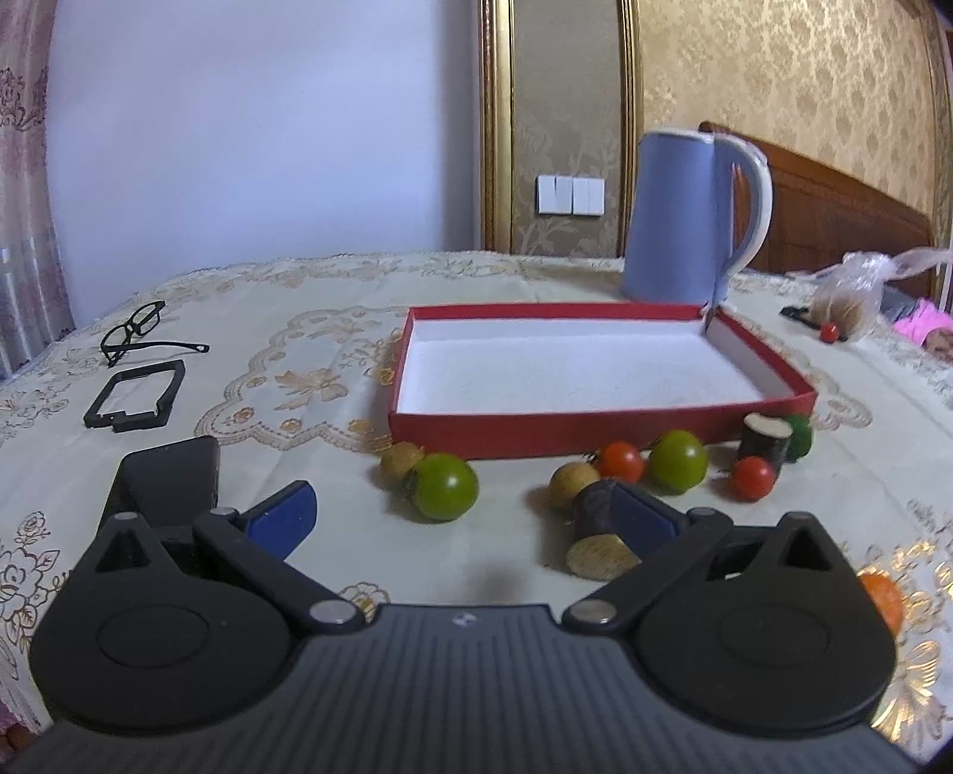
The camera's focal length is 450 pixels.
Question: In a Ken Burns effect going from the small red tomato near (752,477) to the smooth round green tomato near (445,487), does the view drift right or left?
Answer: Left

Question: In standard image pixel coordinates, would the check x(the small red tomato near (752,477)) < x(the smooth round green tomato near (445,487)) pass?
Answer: No

